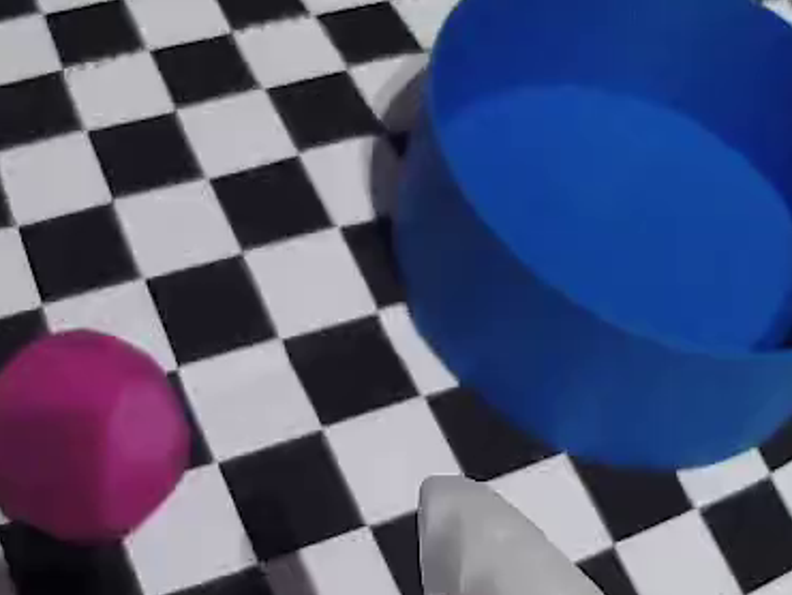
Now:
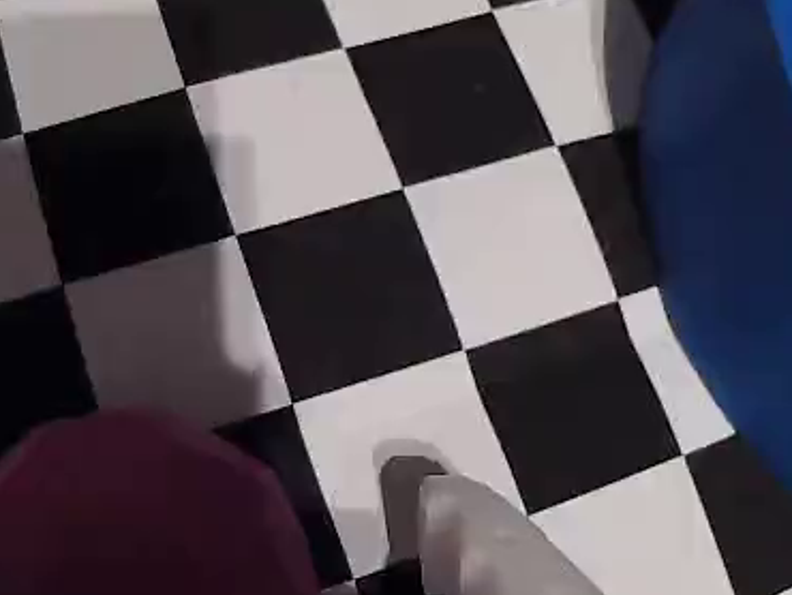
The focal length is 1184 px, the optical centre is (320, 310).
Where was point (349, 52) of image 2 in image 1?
[210, 181]
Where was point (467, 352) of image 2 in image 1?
[283, 340]
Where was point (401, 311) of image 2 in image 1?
[242, 319]
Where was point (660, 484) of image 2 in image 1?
[409, 411]
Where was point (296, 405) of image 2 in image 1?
[180, 369]
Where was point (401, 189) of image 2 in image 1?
[241, 254]
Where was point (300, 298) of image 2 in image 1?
[182, 312]
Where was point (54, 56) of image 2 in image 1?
[34, 184]
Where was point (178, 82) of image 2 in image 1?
[109, 198]
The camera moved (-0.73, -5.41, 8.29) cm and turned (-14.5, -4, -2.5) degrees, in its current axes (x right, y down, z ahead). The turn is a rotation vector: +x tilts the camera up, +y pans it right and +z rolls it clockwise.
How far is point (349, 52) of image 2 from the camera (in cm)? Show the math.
In image 1: (210, 181)
Lens distortion: small
With the camera's turn undone = (210, 181) rotated by (14.5, 4, 2.5) degrees = (302, -140)
Disparity in y = -140 - 52 = -192 px
Pixels from centre = -140 - 310 = -450 px
Depth = (focal length * move down - pixels from centre * move ahead) / disparity = (1184 * (-5.41) - (-450) * 8.29) / (-192) = (-6405.44 - (-3730.5)) / (-192) = -2674.94 / (-192) = 13.9 cm
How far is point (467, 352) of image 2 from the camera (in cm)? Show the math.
In image 1: (283, 340)
Lens distortion: small
With the camera's turn undone = (283, 340) rotated by (14.5, 4, 2.5) degrees = (372, 36)
Disparity in y = 36 - 352 = -316 px
Pixels from centre = 36 - 310 = -274 px
Depth = (focal length * move down - pixels from centre * move ahead) / disparity = (1184 * (-5.41) - (-274) * 8.29) / (-316) = (-6405.44 - (-2271.46)) / (-316) = -4133.98 / (-316) = 13.1 cm
